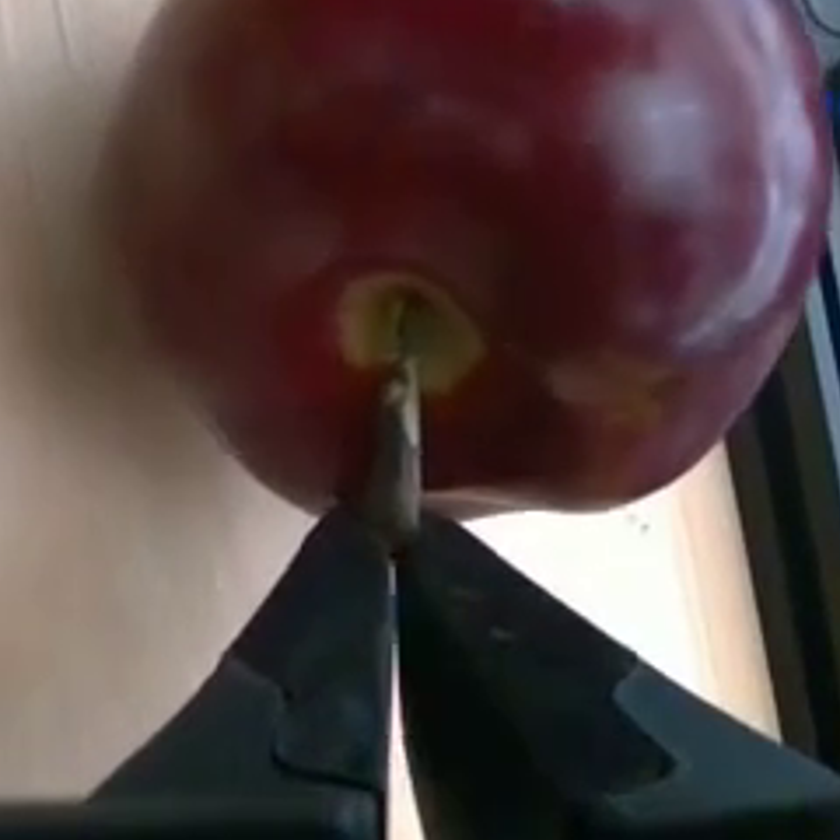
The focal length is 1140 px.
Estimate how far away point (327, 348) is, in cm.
10.2
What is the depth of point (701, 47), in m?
0.094
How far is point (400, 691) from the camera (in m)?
0.092
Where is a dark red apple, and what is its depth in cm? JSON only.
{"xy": [470, 124], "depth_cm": 9.2}
